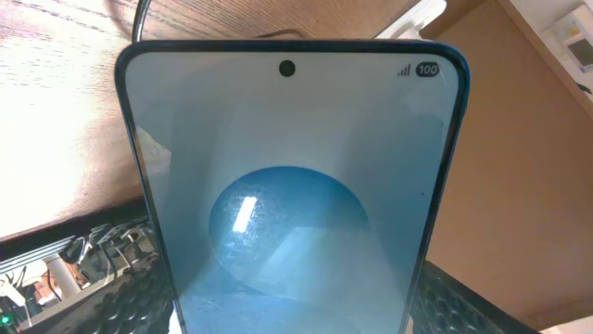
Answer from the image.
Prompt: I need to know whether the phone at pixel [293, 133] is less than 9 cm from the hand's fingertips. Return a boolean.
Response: true

